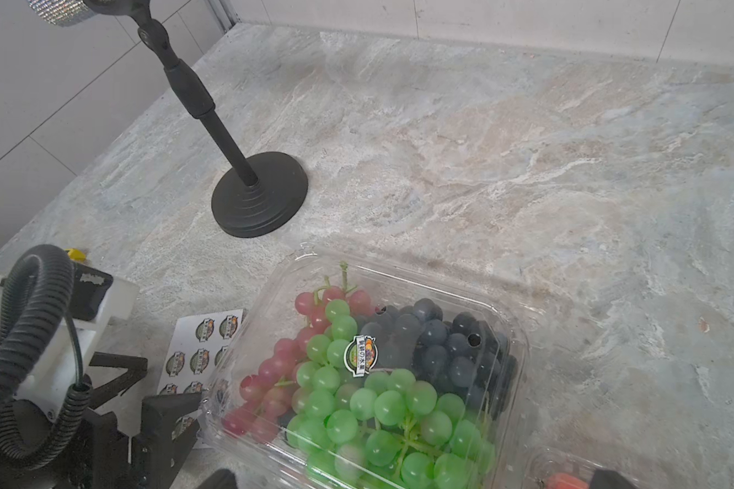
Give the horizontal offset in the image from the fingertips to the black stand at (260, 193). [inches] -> Left by 7.0 inches
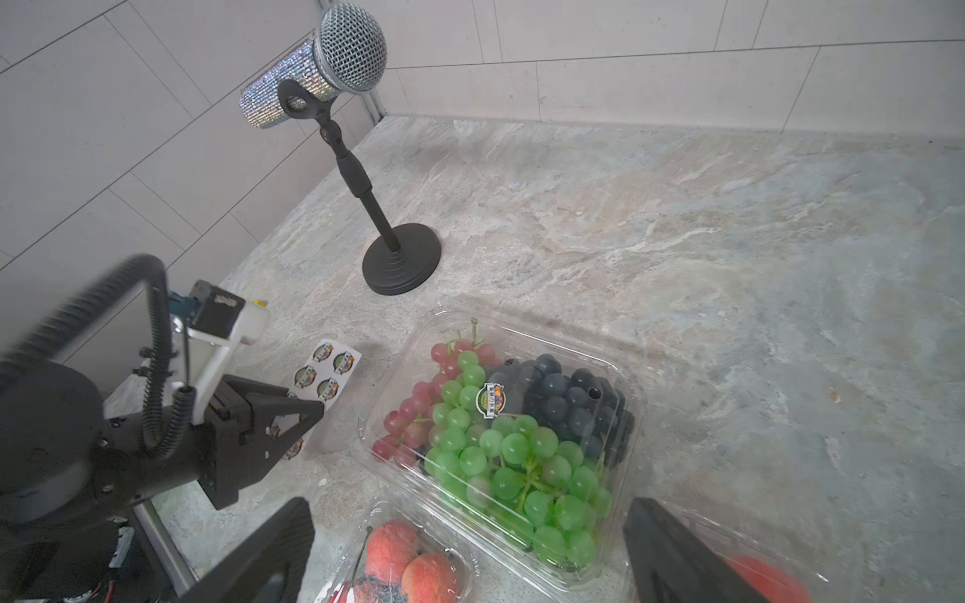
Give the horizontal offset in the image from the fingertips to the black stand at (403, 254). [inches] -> Left by 3.6 inches
